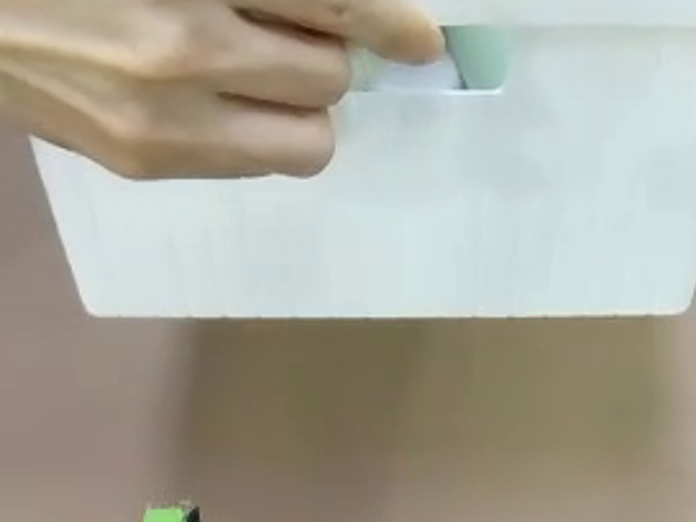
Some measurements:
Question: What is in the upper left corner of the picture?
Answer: A person's hand

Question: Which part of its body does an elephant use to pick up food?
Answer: An elephant picks up food with its trunk.

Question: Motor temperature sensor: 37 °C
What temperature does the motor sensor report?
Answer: 37 °C

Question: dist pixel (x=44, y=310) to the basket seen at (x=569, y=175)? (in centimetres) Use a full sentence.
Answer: As the crow flies, pixel (x=44, y=310) to the basket seen at (x=569, y=175) is 38.5 centimeters.

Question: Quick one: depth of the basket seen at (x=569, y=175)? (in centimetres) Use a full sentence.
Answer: In this image, the depth of the basket seen at (x=569, y=175) is roughly 32.8 centimeters.

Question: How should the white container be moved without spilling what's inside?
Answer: Grip it firmly by the handle opening and keep it level while moving it slowly.

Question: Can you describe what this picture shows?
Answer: A hand holds a white plastic container by a slot in its side, above a blurry brownish surface, with a small bright green object at the bottom edge.

